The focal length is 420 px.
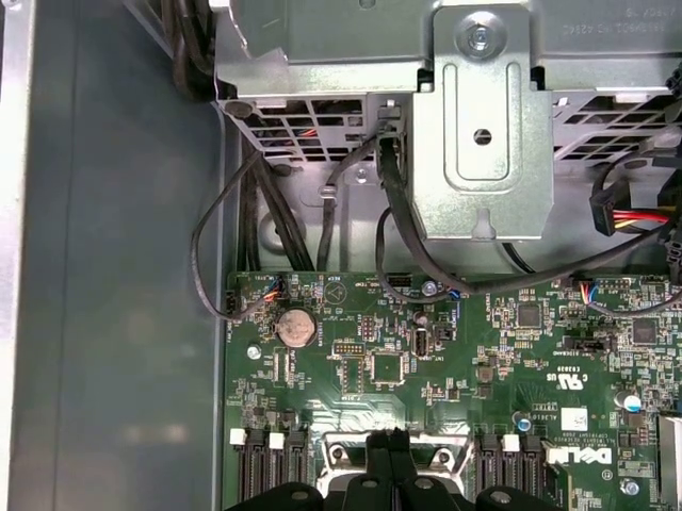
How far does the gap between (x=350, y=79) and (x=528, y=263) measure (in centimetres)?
14.7

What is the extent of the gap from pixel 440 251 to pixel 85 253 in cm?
17.4

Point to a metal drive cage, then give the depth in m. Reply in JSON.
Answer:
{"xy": [480, 128], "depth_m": 0.147}

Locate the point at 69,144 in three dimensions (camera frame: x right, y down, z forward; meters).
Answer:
(-0.075, -0.033, 0.117)

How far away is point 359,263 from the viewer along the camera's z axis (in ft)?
0.797

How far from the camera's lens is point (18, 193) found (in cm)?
10.0

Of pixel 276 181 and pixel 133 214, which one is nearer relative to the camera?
pixel 133 214

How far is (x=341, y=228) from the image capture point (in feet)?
0.806

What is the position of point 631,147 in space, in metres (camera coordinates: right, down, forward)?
(0.145, -0.057, 0.208)

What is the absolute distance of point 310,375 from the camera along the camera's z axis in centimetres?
22.7

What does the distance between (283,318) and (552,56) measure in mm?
165

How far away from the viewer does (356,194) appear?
245 millimetres

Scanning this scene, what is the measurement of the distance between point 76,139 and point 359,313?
151mm

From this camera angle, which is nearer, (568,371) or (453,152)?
(453,152)

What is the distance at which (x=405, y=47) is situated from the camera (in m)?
0.151

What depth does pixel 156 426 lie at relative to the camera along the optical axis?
0.164 meters

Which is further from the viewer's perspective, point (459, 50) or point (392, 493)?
point (459, 50)

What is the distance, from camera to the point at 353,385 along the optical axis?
8.87 inches
